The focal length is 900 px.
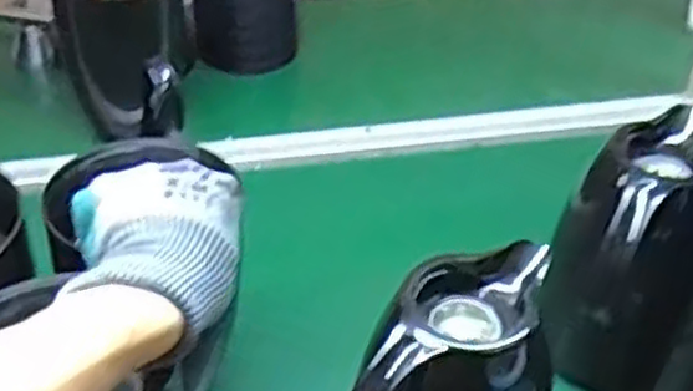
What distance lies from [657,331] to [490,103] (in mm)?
469

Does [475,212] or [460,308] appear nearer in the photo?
[460,308]

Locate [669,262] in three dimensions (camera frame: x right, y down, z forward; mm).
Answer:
(235, 48, 661)

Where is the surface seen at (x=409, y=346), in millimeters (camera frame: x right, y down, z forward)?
(34, 81, 484)

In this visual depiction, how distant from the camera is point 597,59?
1070 mm

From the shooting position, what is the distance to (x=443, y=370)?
0.500m

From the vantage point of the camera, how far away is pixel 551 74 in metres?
1.074

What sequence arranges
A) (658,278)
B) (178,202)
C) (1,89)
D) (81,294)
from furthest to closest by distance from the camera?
1. (1,89)
2. (658,278)
3. (178,202)
4. (81,294)

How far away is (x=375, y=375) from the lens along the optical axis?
48.3 centimetres

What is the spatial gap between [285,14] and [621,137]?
0.541 m

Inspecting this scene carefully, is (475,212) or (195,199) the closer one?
(195,199)

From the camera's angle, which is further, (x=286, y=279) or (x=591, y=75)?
(x=591, y=75)

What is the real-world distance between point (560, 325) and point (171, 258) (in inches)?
15.27

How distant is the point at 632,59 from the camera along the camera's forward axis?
106.9cm

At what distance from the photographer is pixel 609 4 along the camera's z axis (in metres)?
1.072

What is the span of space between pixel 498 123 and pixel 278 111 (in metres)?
0.278

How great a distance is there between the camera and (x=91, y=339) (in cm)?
37.3

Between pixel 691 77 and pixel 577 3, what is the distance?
15.8 centimetres

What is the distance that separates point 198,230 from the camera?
44.9 cm

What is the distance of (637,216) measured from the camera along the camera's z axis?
59.8cm

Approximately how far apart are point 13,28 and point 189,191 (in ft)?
2.226

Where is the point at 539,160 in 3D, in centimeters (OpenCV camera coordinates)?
(19.6, -3.6, 92.0)

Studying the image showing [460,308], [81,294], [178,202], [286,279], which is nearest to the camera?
[81,294]
